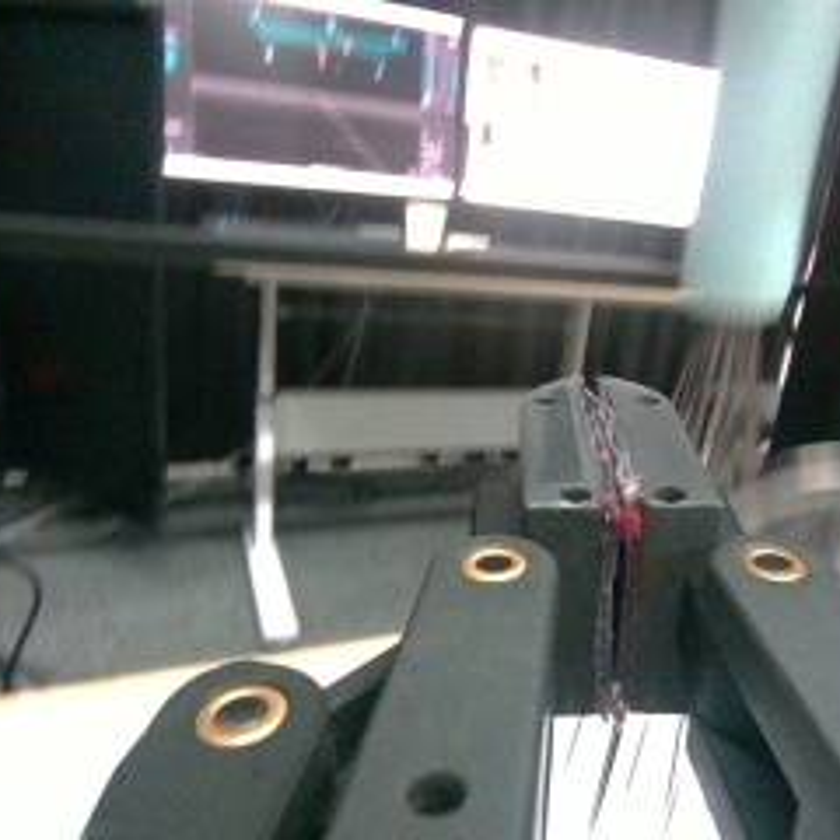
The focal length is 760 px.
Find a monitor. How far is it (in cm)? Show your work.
Location: (309, 82)
Edge pixels: (165, 88), (455, 102)
Span in the image = √((455 - 165)² + (102 - 88)²) = 290 px
True span ≈ 54.7 cm
Distance = focal length · true span / span in the image = 760 · 54.7 / 290 = 143.4 cm
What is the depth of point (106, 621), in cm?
148.1
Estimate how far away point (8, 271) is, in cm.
165.8
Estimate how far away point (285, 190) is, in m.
1.511
